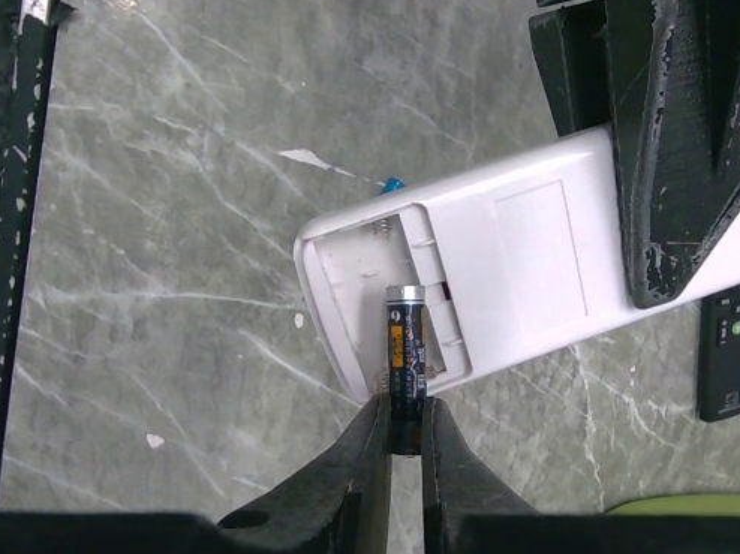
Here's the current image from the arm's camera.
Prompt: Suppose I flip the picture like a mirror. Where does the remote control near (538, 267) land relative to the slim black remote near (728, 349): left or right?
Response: right

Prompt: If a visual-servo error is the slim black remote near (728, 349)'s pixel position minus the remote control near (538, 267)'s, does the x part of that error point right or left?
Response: right

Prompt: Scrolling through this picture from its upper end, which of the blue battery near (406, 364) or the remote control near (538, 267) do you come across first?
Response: the remote control

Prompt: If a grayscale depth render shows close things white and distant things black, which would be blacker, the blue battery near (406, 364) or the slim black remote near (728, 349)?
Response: the slim black remote

